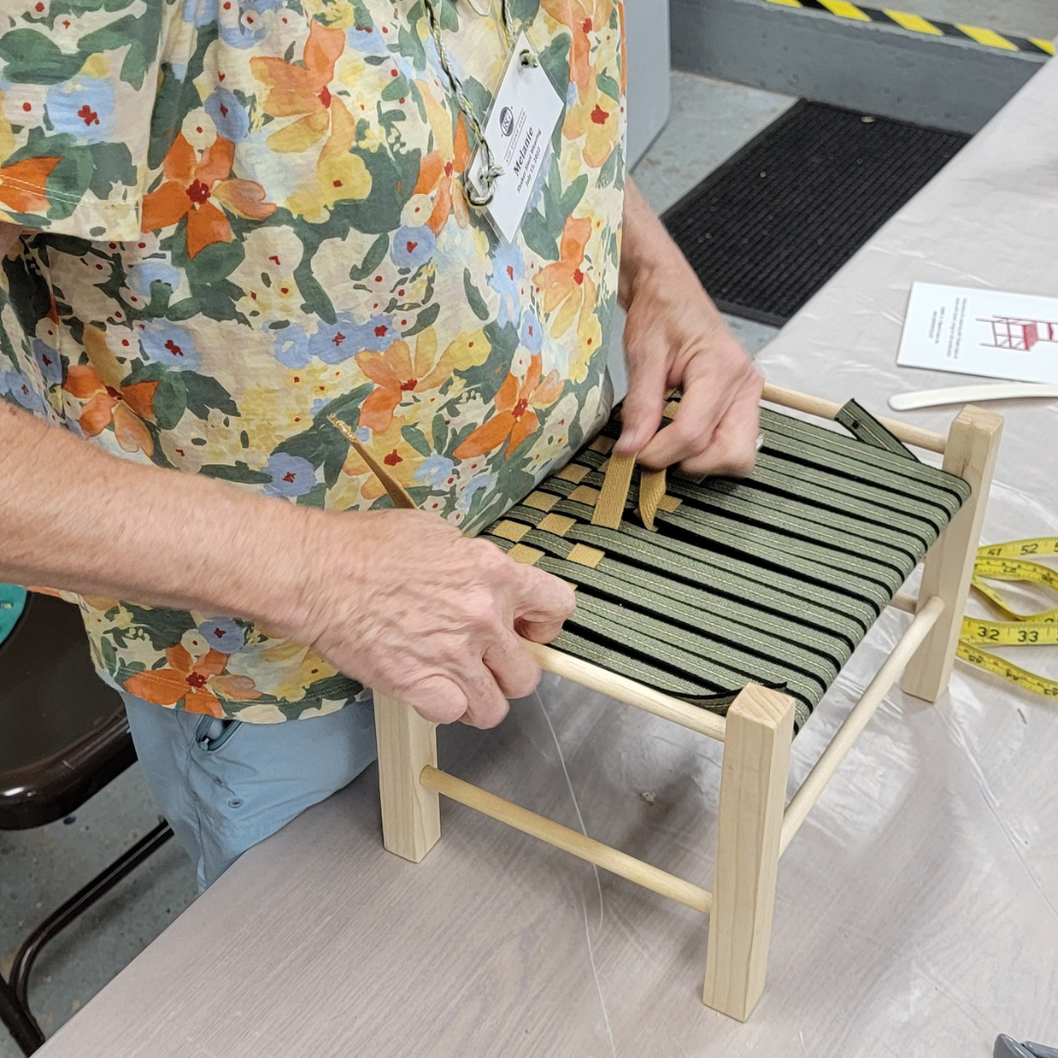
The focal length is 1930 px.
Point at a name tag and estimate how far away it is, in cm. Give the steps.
Pixel: (517, 141)
Endpoints: (501, 234), (524, 35)
Apparent size = sqrt((524 - 501)^2 + (234 - 35)^2) = 200 px
Physical size ≈ 11.9 cm
Distance from the camera = focal length * physical size / apparent size = 1930 * 11.9 / 200 = 114.8 cm
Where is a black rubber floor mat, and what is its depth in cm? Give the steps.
Pixel: (801, 203)
Endpoints: (697, 271), (960, 133)
Apparent size = sqrt((960 - 697)^2 + (271 - 133)^2) = 297 px
Physical size ≈ 48.1 cm
Distance from the camera = focal length * physical size / apparent size = 1930 * 48.1 / 297 = 312.6 cm
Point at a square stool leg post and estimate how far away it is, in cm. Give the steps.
Pixel: (747, 846)
Endpoints: (731, 1015), (763, 688)
Apparent size = sqrt((763 - 731)^2 + (1015 - 688)^2) = 329 px
Physical size ≈ 18.5 cm
Distance from the camera = focal length * physical size / apparent size = 1930 * 18.5 / 329 = 108.5 cm
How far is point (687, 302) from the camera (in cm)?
135.4
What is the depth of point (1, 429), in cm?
97.1
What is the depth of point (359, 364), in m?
1.096
